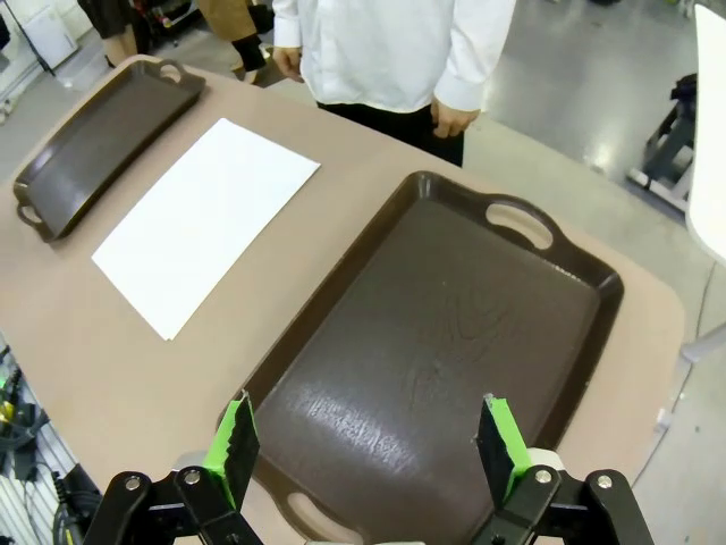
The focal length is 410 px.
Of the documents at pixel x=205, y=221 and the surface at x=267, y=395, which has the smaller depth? The surface at x=267, y=395 is nearer.
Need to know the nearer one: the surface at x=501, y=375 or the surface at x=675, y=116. Going with the surface at x=501, y=375.
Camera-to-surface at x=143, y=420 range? I'd estimate 407 mm.
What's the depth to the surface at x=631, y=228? Roughly 1486 mm.
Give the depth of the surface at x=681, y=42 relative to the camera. Roughly 2110 mm from the viewpoint.
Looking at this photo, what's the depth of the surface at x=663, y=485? The depth is 1041 mm.
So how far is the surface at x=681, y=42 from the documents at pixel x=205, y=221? It's about 3647 mm.
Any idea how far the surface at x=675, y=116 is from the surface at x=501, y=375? It comes to 1944 mm.
